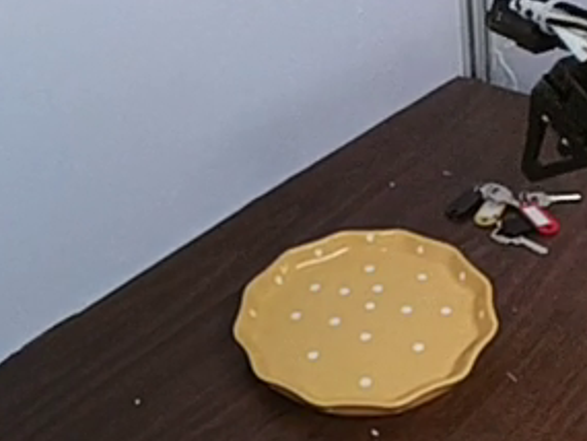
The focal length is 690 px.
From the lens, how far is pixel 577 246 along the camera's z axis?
578 millimetres

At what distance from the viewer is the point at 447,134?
30.35 inches

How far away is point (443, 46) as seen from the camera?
869 mm

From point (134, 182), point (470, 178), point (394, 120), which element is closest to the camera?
point (134, 182)

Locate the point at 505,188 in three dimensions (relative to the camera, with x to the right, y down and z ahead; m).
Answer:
(0.209, -0.035, 0.665)

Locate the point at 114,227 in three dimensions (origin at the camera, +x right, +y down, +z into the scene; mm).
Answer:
(-160, 5, 606)

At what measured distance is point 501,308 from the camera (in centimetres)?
52.8

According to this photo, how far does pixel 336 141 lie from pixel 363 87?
70 mm

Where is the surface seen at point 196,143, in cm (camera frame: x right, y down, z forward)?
(-9.0, -7.3, 64.5)

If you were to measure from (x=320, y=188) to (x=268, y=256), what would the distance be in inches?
4.66

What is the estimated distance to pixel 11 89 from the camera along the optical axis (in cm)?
50.4

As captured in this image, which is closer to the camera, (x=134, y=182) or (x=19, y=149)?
(x=19, y=149)

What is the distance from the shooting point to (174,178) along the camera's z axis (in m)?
0.64

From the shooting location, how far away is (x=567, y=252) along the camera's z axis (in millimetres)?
574

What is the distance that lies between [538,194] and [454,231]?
104mm

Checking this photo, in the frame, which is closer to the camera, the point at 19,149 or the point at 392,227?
the point at 19,149

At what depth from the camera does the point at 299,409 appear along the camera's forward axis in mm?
472

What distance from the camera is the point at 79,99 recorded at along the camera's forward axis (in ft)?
1.80

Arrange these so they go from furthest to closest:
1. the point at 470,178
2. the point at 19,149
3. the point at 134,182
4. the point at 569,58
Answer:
1. the point at 470,178
2. the point at 134,182
3. the point at 19,149
4. the point at 569,58

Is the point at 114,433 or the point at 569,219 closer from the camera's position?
the point at 114,433

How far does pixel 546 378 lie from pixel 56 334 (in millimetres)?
404

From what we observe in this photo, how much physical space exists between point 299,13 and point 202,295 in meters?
0.30

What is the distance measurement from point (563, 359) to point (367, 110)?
0.41m
